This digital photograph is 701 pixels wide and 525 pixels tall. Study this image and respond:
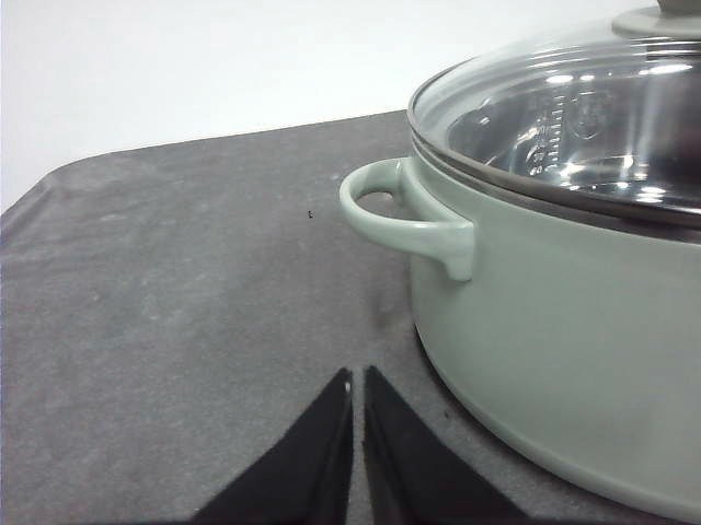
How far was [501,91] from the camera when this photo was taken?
293 mm

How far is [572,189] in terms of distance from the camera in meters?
0.143

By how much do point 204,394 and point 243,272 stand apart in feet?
0.420

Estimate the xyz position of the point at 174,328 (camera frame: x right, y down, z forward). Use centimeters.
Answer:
(-13.3, 4.7, 35.0)

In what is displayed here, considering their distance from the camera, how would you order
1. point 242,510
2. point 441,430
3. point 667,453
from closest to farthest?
point 242,510, point 667,453, point 441,430

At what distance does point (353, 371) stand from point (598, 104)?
0.227 metres

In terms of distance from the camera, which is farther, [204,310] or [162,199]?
[162,199]

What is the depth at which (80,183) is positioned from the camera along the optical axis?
631 millimetres

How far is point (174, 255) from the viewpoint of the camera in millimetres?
438

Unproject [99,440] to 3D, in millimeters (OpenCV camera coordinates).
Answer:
(-145, 98, 274)

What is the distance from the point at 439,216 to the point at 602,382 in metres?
0.080

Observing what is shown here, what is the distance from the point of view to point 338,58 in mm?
675

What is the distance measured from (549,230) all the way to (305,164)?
47.2cm

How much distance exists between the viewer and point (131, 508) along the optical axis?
0.238 metres

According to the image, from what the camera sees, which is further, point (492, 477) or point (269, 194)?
point (269, 194)

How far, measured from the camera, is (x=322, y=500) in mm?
77

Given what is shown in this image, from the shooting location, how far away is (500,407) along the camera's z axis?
211 millimetres
